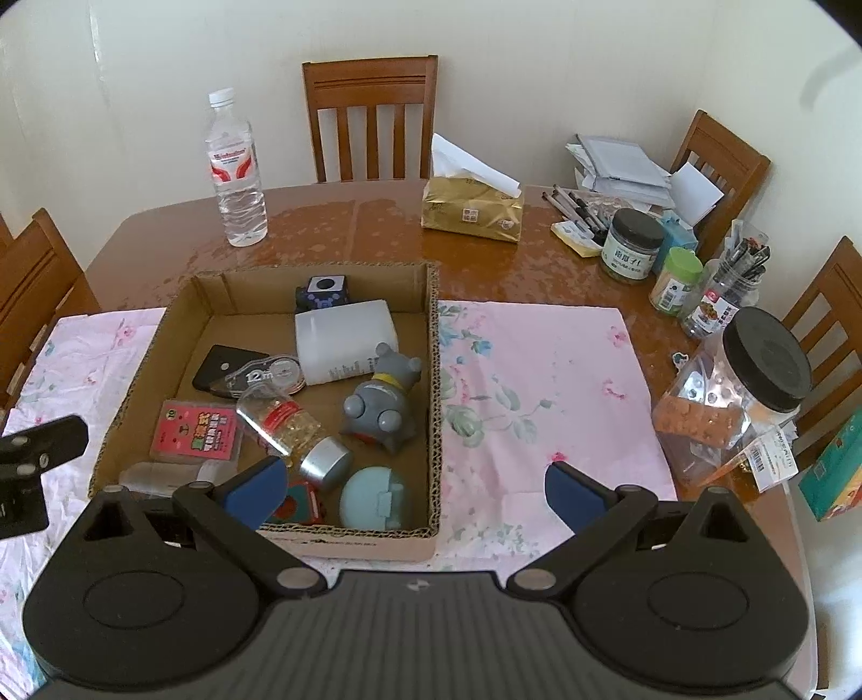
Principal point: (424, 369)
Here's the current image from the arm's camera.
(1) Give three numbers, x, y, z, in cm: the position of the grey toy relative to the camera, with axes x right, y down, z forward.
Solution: (-2.7, 3.1, 27.9)
